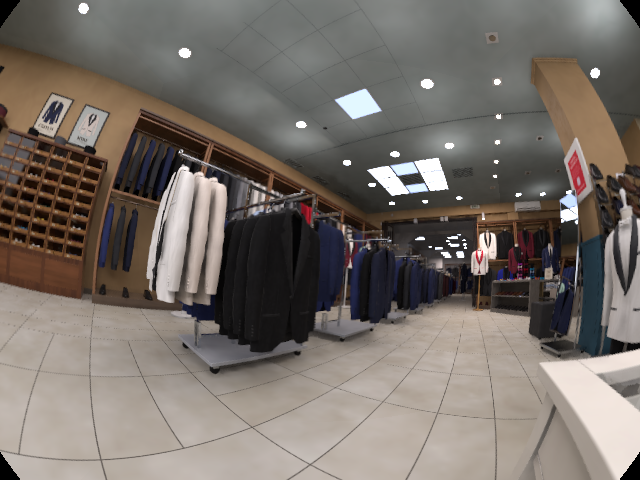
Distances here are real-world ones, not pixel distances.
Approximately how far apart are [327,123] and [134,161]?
2921 mm

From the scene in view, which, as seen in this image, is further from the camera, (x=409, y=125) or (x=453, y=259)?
(x=453, y=259)

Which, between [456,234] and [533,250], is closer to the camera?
[533,250]

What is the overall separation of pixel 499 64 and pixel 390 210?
6.12m

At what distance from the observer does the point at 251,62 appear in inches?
86.51

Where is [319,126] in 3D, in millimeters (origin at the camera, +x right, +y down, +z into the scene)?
(-8, -1902, 3559)

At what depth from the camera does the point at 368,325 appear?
8.829 feet

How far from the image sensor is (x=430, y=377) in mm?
1227

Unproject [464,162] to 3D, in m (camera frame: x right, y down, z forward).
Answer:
(2.964, -1.590, 3.922)

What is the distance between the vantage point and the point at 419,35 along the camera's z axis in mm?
1595

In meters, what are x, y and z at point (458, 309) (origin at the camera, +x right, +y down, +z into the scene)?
(3.685, 1.849, 5.205)

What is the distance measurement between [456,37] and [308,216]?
4016mm

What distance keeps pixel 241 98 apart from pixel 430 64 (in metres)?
2.65

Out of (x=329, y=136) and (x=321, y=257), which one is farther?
(x=329, y=136)

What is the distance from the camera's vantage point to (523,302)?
3.53 metres

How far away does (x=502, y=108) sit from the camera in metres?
2.23

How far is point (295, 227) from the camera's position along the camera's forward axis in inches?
53.89

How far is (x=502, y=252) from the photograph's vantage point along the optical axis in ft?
16.04

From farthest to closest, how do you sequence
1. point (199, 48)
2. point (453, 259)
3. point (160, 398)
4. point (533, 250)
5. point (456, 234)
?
point (453, 259) > point (456, 234) > point (533, 250) > point (199, 48) > point (160, 398)

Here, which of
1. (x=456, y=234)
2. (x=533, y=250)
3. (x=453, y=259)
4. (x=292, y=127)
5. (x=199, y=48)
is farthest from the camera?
(x=453, y=259)

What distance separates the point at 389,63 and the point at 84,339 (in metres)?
3.83

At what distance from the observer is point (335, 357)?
1690 mm

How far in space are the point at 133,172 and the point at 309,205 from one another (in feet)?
13.45
